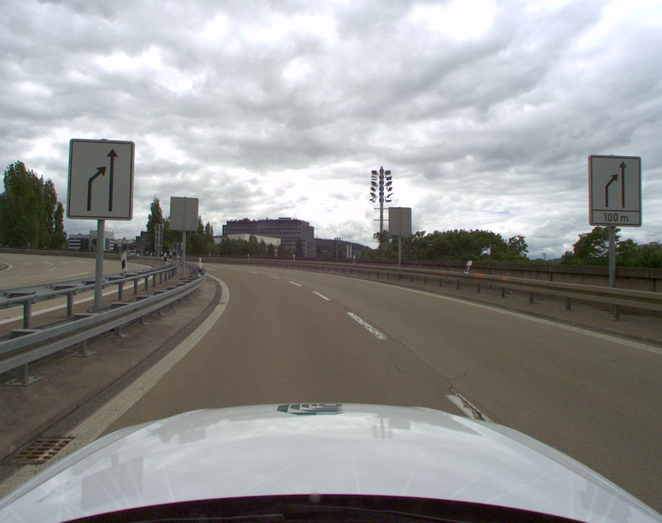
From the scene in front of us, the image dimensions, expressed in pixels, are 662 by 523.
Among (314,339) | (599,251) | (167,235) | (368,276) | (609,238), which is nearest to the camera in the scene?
(314,339)

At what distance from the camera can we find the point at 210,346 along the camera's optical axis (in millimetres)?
6688

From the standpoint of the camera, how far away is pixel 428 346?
21.4 ft

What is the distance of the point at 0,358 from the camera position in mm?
3638

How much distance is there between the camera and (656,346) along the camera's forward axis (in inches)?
251

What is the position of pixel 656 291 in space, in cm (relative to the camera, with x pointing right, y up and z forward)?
(557, -51, 733)

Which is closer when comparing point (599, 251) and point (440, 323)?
point (440, 323)

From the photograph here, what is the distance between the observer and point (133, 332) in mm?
7510

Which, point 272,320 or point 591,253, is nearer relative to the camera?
point 272,320

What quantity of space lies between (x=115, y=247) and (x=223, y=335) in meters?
57.8

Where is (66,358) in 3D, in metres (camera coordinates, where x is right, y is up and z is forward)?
(-3.77, -1.36, 5.44)

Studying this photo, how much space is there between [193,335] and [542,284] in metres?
8.35

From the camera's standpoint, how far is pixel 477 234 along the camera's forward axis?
137 feet

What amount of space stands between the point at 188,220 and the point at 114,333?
38.2 ft

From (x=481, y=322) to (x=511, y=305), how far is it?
252 centimetres

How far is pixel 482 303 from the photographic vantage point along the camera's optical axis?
1138cm

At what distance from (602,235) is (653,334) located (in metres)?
48.8

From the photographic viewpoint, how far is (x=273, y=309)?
36.8 feet

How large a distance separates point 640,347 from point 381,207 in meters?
49.0

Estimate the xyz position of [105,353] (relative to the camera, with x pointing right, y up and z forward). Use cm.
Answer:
(-340, -136, 580)

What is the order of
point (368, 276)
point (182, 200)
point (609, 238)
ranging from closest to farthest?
point (182, 200), point (368, 276), point (609, 238)

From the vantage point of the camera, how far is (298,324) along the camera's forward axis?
8711mm

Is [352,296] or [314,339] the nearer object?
[314,339]
